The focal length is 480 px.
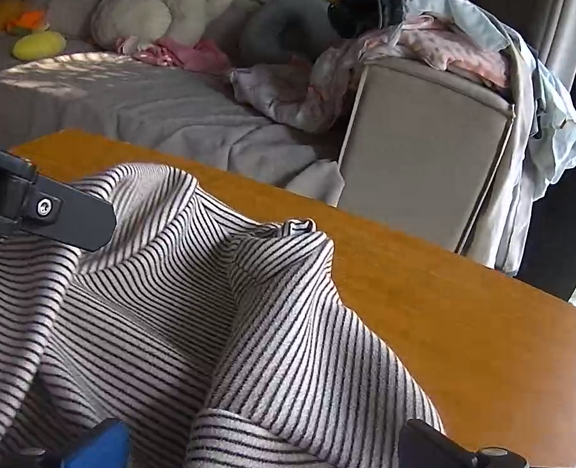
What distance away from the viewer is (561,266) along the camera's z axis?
1156 mm

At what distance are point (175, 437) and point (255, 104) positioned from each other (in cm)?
85.9

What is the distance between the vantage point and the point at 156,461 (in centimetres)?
15.4

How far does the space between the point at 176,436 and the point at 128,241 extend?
0.11m

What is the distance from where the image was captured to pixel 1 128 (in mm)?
1077

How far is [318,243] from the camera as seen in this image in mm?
257

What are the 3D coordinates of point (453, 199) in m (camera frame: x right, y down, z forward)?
(0.258, -0.060, 0.718)

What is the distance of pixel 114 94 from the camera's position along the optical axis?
97.0cm

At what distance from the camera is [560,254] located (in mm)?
1139

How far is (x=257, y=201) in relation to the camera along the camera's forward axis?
0.41 meters

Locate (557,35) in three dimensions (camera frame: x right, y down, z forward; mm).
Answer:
(598, -469, 883)

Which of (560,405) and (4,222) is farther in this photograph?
(560,405)

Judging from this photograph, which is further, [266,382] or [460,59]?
[460,59]

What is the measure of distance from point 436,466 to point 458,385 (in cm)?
16.3

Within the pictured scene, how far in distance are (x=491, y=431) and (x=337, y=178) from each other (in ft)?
1.91

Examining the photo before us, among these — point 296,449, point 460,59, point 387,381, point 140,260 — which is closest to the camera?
point 296,449

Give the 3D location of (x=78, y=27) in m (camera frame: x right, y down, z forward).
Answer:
(-0.774, -0.824, 1.586)

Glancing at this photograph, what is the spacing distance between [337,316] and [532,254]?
1.11m

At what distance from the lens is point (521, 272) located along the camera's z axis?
3.892 ft

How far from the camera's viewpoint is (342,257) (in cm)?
35.6

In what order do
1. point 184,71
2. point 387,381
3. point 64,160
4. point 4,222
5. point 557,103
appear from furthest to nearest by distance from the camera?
1. point 184,71
2. point 557,103
3. point 64,160
4. point 387,381
5. point 4,222

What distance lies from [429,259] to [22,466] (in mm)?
361

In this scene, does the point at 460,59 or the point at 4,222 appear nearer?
the point at 4,222
